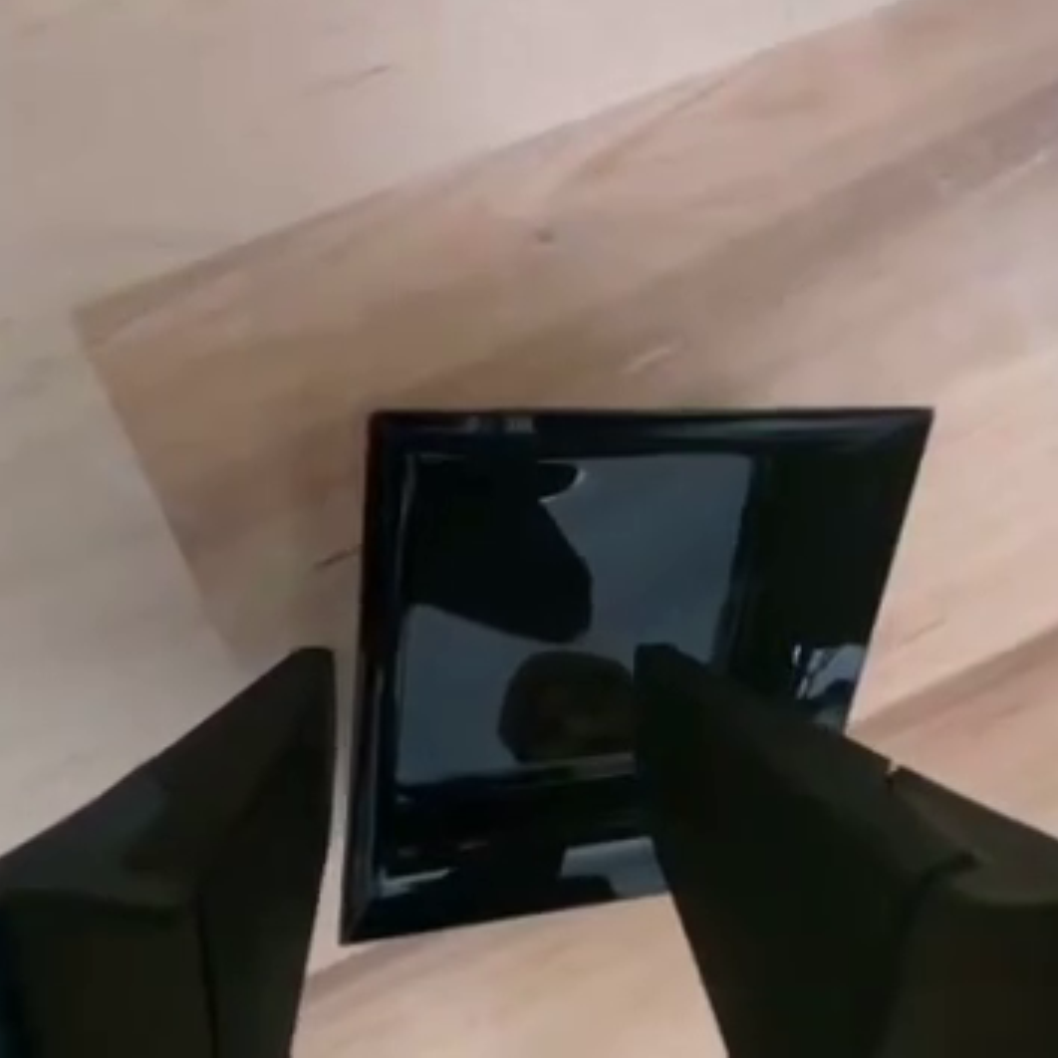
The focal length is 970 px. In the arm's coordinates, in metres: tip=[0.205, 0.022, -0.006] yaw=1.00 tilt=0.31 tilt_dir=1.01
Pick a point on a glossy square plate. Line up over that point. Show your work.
Glossy square plate: pixel (638, 629)
Going straight down, the gripper lands at: (491, 697)
Gap right in the picture ≈ 0.014 m
Gap up in the picture ≈ 0.010 m
Picture right, in the arm's axes = (cos(yaw), sin(yaw)) = (cos(1.00), sin(1.00)) = (0.540, 0.841)
Picture up, in the arm's axes = (-sin(yaw), cos(yaw)) = (-0.841, 0.540)
Move = gap right × picture right + gap up × picture up = 0.014 × (0.540, 0.841) + 0.010 × (-0.841, 0.540) = (-0.001, 0.017) m
Target = tip + move = (0.205, 0.022) + (-0.001, 0.017) = (0.204, 0.039) m
Distance to move = √((-0.001)² + 0.017²) = 0.017 m
Lined up before the move (within 0.02 m)? 0.017 < 0.02, so yes
